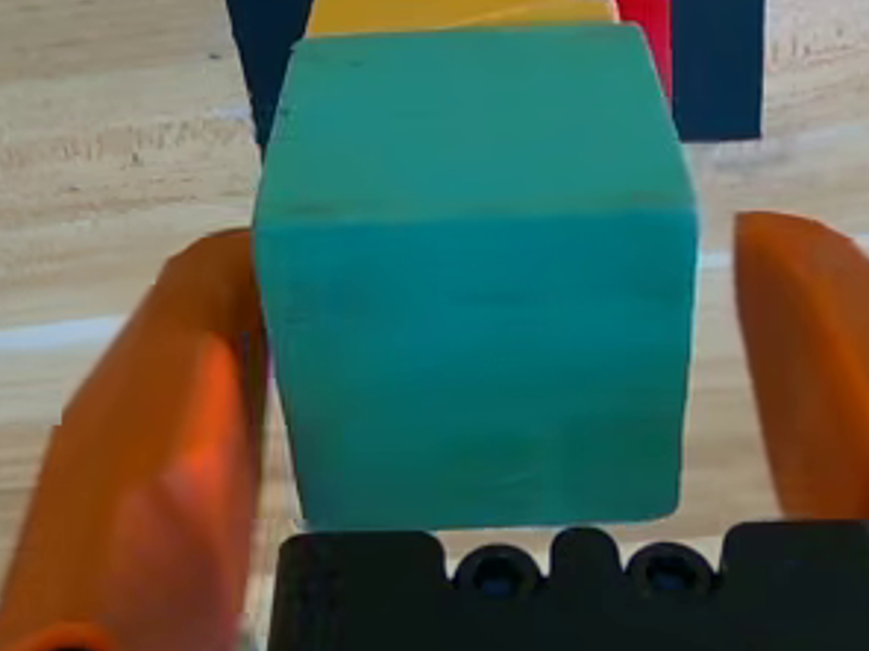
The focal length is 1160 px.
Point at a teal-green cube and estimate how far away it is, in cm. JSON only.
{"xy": [474, 206], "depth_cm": 10.3}
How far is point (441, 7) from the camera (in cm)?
13.9
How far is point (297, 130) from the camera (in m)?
0.115
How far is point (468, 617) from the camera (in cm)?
7.2
